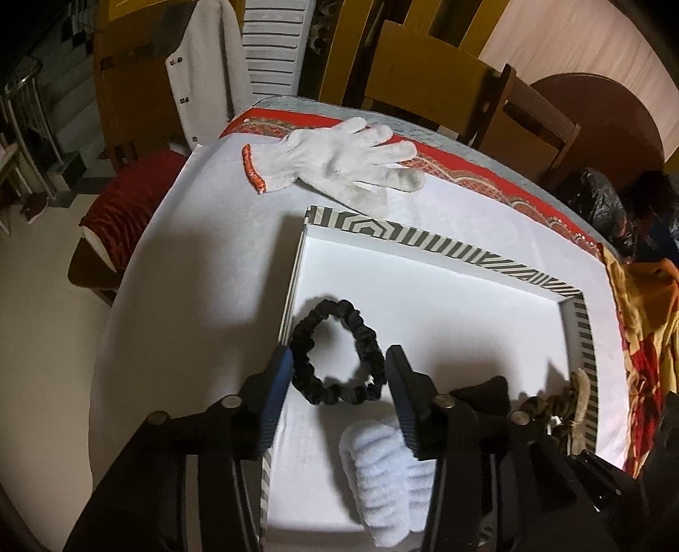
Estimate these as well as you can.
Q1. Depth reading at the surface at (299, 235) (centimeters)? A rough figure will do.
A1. 20 centimeters

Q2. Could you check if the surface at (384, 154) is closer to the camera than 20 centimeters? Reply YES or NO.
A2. NO

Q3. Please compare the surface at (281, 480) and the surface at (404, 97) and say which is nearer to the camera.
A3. the surface at (281, 480)

